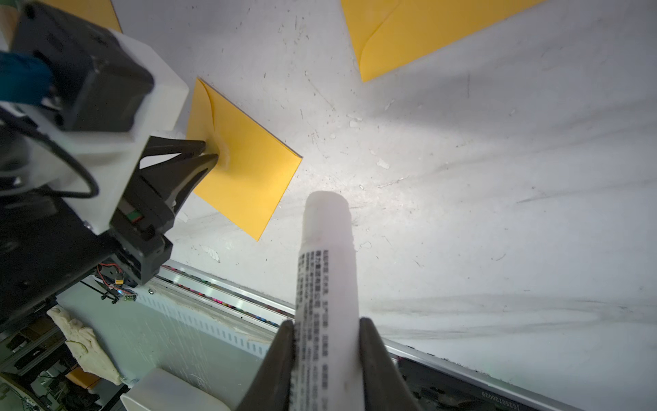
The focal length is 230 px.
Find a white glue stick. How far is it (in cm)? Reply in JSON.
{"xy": [327, 370], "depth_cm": 7.0}
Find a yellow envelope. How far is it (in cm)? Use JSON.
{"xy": [243, 187], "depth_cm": 22.9}
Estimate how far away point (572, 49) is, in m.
0.12
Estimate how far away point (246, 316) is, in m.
0.33
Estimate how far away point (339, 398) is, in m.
0.06
